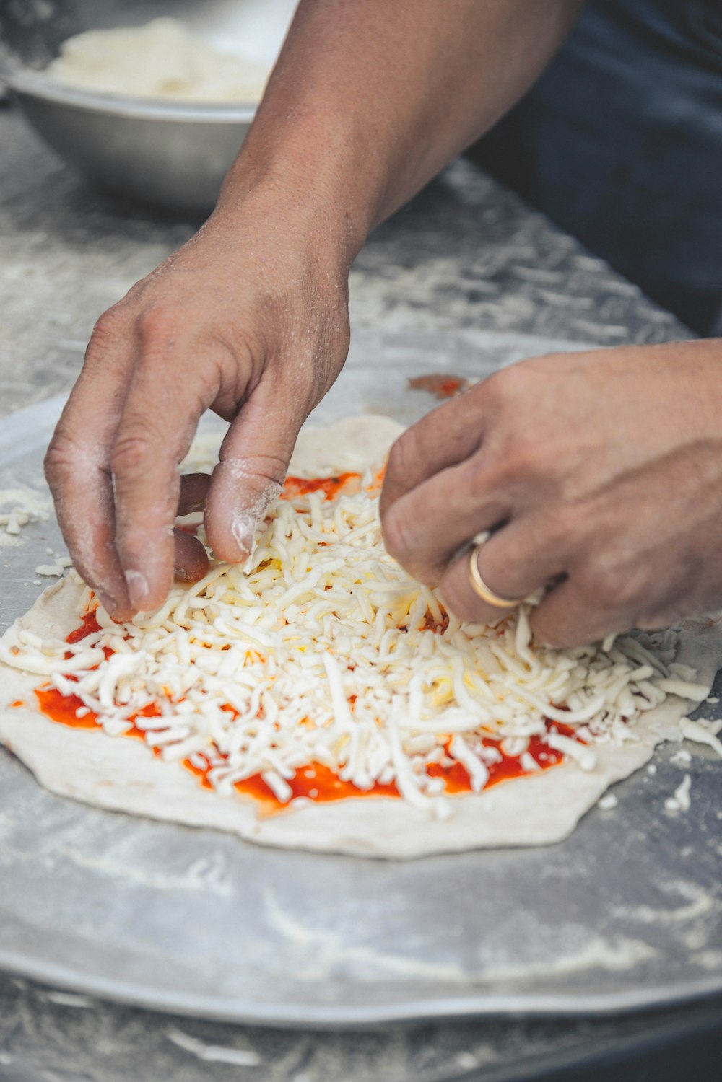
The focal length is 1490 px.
Measured along its longest side, the ring on finger near (481, 584) is about 1.9 cm.
